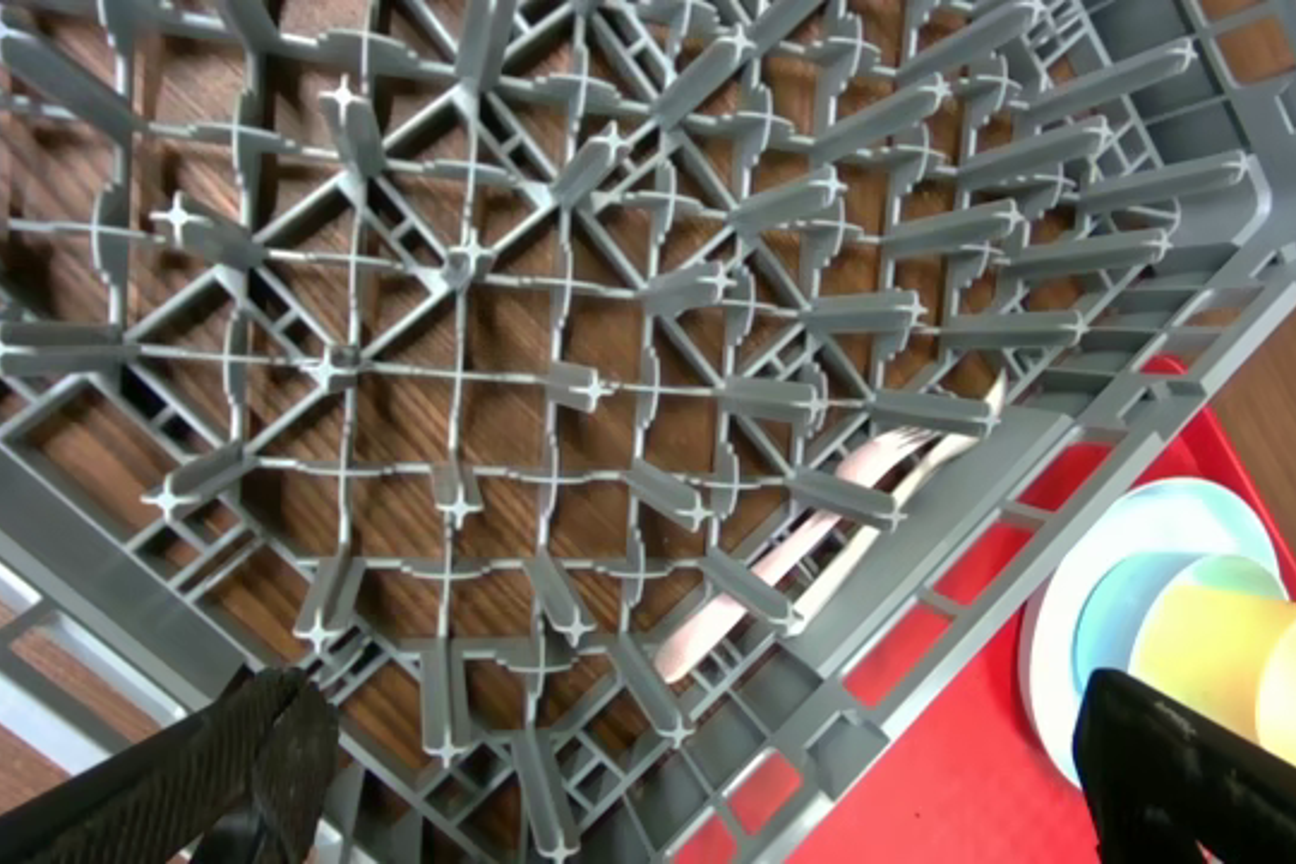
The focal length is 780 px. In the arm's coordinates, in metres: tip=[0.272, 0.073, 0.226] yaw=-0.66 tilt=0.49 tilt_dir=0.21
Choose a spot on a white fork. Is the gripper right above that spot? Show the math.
White fork: pixel (882, 454)
Spot straight below the gripper: (512, 470)
Error right in the picture ≈ 0.155 m
Error up in the picture ≈ 0.004 m
Picture right, in the arm's axes = (cos(yaw), sin(yaw)) = (cos(-0.66), sin(-0.66)) = (0.790, -0.613)
Picture up, in the arm's axes = (-sin(yaw), cos(yaw)) = (0.613, 0.790)
Move = error right × picture right + error up × picture up = 0.155 × (0.790, -0.613) + 0.004 × (0.613, 0.790) = (0.125, -0.092) m
New position = tip + move = (0.272, 0.073) + (0.125, -0.092) = (0.397, -0.019) m
Distance to move = √(0.125² + (-0.092)²) = 0.155 m
Lined up (within 0.02 m)? 0.155 ≥ 0.02, so no
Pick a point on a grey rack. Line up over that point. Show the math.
Grey rack: pixel (1208, 169)
Spot straight below the gripper: (512, 470)
Error right in the picture ≈ 0.304 m
Error up in the picture ≈ 0.133 m
Picture right, in the arm's axes = (cos(yaw), sin(yaw)) = (cos(-0.66), sin(-0.66)) = (0.790, -0.613)
Picture up, in the arm's axes = (-sin(yaw), cos(yaw)) = (0.613, 0.790)
Move = error right × picture right + error up × picture up = 0.304 × (0.790, -0.613) + 0.133 × (0.613, 0.790) = (0.322, -0.081) m
New position = tip + move = (0.272, 0.073) + (0.322, -0.081) = (0.594, -0.008) m
Distance to move = √(0.322² + (-0.081)²) = 0.332 m
Lined up before moving (within 0.02 m)? 0.332 ≥ 0.02, so no
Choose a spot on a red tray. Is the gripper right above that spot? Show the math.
Red tray: pixel (961, 800)
Spot straight below the gripper: (512, 470)
Error right in the picture ≈ 0.232 m
Error up in the picture ≈ -0.188 m
Picture right, in the arm's axes = (cos(yaw), sin(yaw)) = (cos(-0.66), sin(-0.66)) = (0.790, -0.613)
Picture up, in the arm's axes = (-sin(yaw), cos(yaw)) = (0.613, 0.790)
Move = error right × picture right + error up × picture up = 0.232 × (0.790, -0.613) + (-0.188) × (0.613, 0.790) = (0.068, -0.291) m
New position = tip + move = (0.272, 0.073) + (0.068, -0.291) = (0.340, -0.218) m
Distance to move = √(0.068² + (-0.291)²) = 0.299 m
Lined up (within 0.02 m)? 0.299 ≥ 0.02, so no
